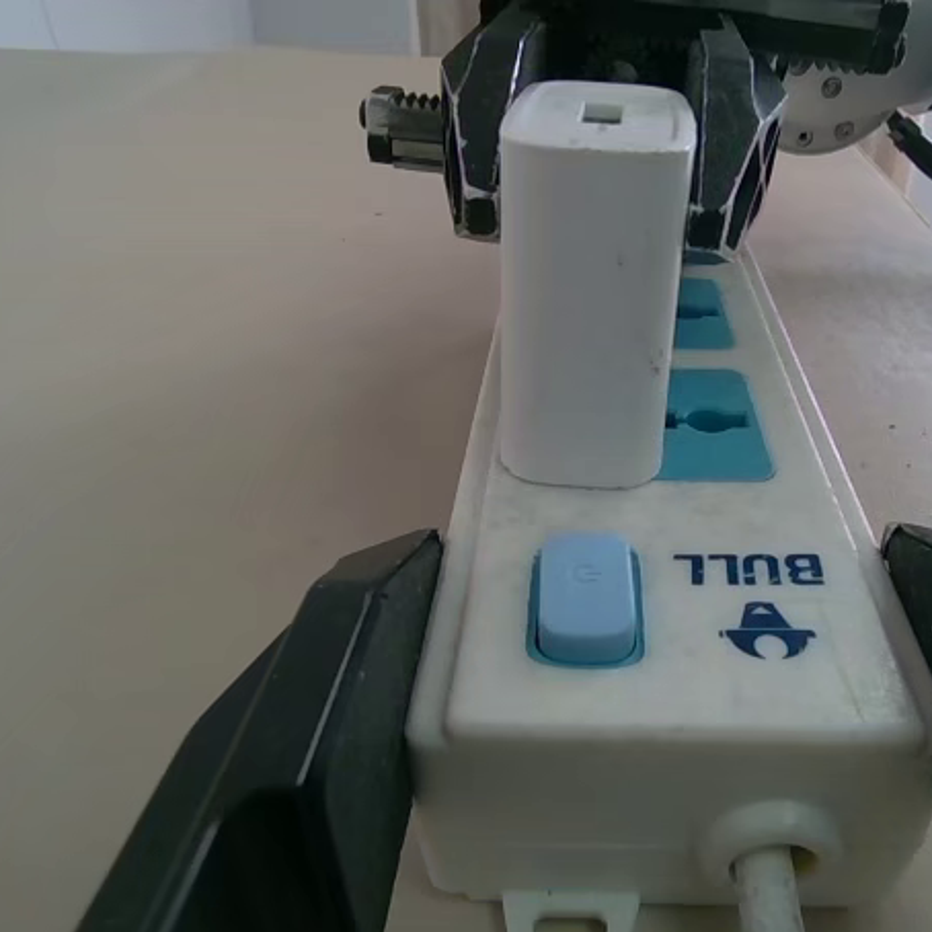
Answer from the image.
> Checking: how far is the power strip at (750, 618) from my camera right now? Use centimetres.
I'd say 9.5 cm.
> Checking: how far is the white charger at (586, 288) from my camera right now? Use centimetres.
I'd say 9.8 cm.
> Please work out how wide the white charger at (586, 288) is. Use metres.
0.022 m, roughly.
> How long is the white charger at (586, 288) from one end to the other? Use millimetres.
Around 54 mm long.
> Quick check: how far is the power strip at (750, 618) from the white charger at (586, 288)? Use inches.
Approximately 1.7 in.
